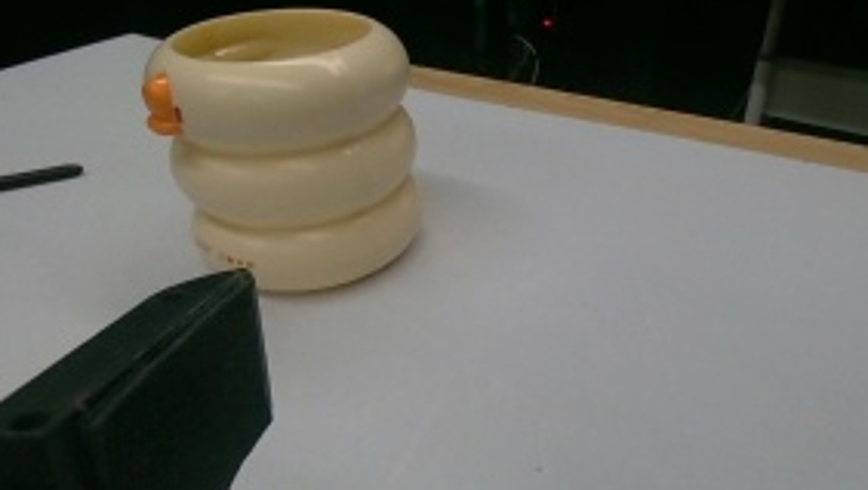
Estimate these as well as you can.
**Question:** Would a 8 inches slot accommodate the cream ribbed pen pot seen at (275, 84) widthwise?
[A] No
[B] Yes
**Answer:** B

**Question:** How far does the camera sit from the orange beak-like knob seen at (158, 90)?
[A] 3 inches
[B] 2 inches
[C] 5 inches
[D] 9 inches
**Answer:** D

